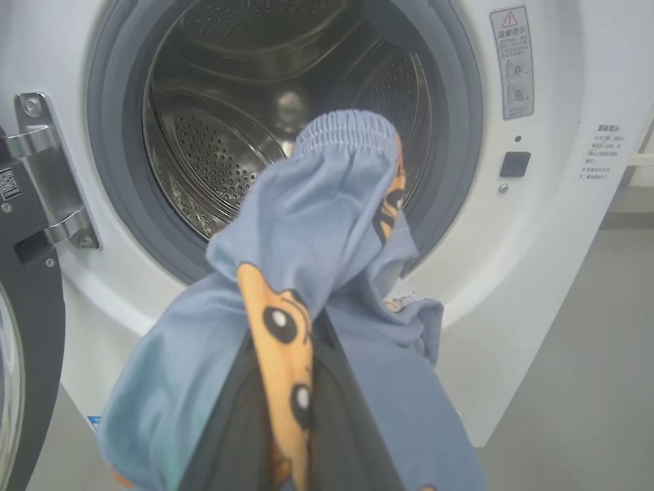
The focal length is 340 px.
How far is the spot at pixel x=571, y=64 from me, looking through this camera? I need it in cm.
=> Close to 25.6cm.
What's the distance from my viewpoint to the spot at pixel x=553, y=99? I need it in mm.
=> It's roughly 277mm from the lens.
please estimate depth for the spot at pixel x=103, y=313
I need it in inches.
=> It's 12.9in away.
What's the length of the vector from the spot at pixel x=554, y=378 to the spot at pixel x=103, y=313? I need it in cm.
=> They're about 75.7cm apart.
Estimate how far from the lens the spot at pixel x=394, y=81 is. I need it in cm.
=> 55.8cm, roughly.
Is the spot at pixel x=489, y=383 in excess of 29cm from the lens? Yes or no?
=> yes
